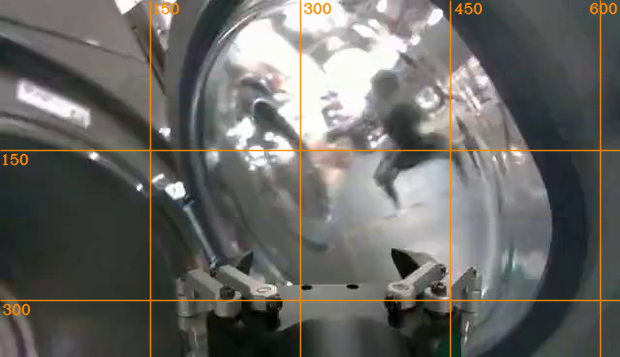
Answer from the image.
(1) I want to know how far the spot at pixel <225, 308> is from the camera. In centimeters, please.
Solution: 13.7 cm
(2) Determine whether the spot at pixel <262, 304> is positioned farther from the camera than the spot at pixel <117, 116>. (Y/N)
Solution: N
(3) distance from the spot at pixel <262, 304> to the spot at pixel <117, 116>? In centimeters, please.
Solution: 38.0 cm
